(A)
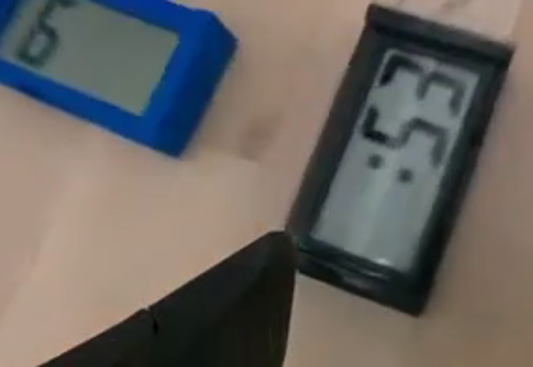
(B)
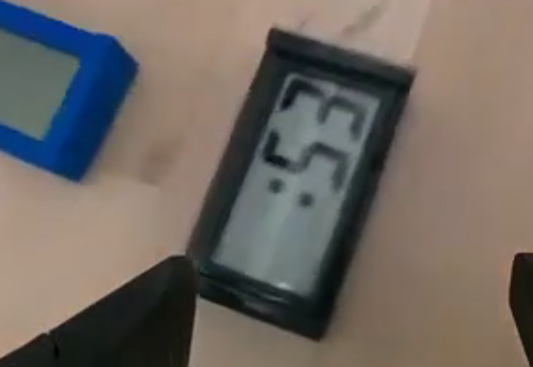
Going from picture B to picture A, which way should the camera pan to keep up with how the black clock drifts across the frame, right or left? Right.
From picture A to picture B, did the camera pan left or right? Right.
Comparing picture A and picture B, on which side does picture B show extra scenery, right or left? Right.
